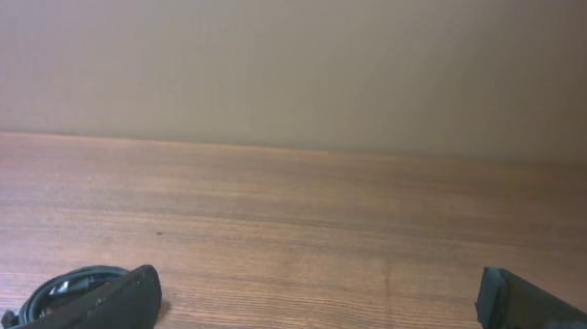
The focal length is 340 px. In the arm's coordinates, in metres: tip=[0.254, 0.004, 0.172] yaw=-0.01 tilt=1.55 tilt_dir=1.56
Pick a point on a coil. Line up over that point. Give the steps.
Coil: at (63, 292)
Spot straight below the gripper: below the picture
Gap right in the picture ≈ -0.217 m
Gap up in the picture ≈ 0.137 m
Picture right, in the arm's axes = (cos(yaw), sin(yaw)) = (cos(-0.01), sin(-0.01)) = (1.000, -0.010)
Picture up, in the arm's axes = (-sin(yaw), cos(yaw)) = (0.010, 1.000)
Move = gap right * picture right + gap up * picture up = -0.217 * (1.000, -0.010) + 0.137 * (0.010, 1.000) = (-0.216, 0.139) m
Target = tip + move = (0.254, 0.004) + (-0.216, 0.139) = (0.038, 0.143) m
Distance to move = sqrt((-0.216)^2 + 0.139^2) = 0.257 m
Already lined up (within 0.02 m)? 0.257 >= 0.02, so no
